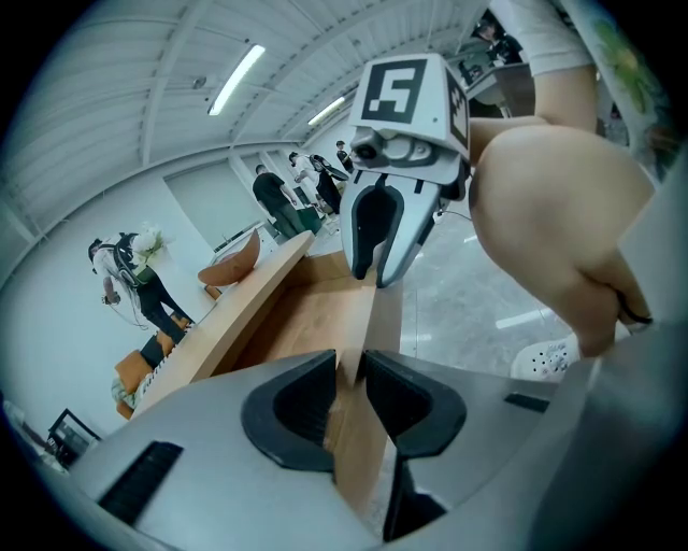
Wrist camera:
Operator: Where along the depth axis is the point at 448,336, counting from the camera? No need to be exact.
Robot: 0.45 m
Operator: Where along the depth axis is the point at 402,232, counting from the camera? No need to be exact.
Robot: 0.13 m
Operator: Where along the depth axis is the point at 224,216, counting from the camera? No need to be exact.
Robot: 2.40 m
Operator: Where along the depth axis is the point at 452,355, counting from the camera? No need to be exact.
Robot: 0.40 m
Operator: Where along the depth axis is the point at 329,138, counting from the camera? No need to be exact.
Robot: 4.10 m
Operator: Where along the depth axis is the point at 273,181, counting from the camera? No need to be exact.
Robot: 2.11 m
